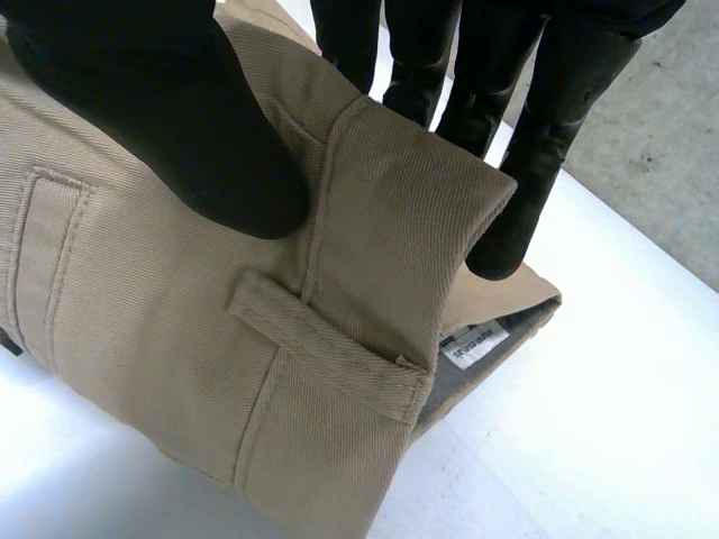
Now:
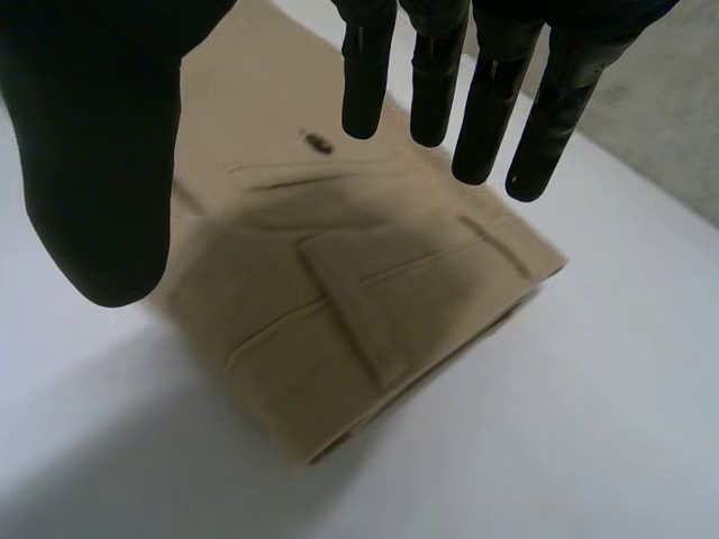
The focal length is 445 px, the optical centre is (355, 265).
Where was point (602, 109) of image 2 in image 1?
[628, 179]
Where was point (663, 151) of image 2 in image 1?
[693, 229]
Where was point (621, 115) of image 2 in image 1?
[649, 187]
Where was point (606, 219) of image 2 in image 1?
[625, 308]
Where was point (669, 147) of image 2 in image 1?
[699, 226]
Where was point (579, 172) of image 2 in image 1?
[598, 249]
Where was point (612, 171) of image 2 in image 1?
[636, 248]
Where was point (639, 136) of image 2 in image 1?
[667, 211]
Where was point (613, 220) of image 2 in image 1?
[634, 309]
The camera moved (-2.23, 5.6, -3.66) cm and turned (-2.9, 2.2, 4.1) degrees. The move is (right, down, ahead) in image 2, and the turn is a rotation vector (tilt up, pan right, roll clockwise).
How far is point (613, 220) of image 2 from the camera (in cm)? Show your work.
In image 1: (634, 309)
Lens distortion: small
Corrected for the turn = (634, 309) rotated by (2.9, -2.2, -4.1) degrees = (612, 267)
Disparity in y = 267 - 220 = 47 px
Pixels from centre = 267 - 265 = 2 px
Depth = (focal length * move down - pixels from centre * move ahead) / disparity = (445 * 5.6 - 2 * (-3.66)) / 47 = (2492 - (-7.32)) / 47 = 2499.32 / 47 = 53.2 cm
